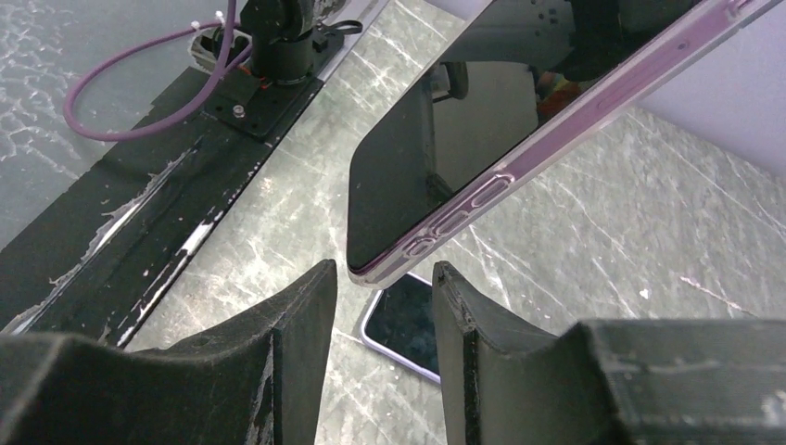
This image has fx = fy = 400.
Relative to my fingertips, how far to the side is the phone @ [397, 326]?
right 3 mm
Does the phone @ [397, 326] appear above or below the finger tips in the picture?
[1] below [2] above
1
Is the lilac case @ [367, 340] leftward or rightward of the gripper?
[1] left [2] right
1
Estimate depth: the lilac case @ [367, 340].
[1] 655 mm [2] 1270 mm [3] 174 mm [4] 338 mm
4
